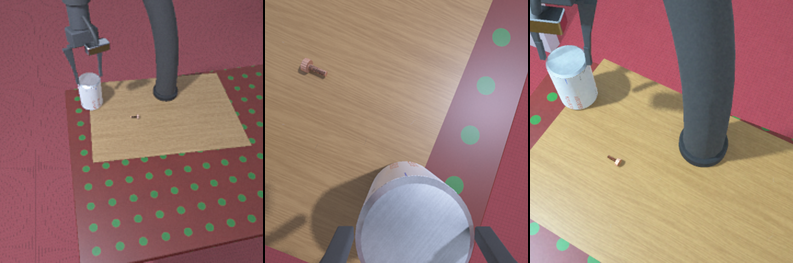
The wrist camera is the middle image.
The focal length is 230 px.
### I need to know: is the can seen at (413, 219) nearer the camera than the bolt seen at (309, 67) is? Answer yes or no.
Yes

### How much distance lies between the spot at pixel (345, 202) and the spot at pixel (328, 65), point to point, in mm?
It's about 151mm.

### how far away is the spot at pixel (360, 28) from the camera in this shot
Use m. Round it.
0.25m from the camera.

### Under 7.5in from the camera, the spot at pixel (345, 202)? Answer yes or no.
No

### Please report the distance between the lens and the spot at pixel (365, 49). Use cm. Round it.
Looks like 25cm.

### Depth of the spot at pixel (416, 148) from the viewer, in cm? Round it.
Roughly 25cm.

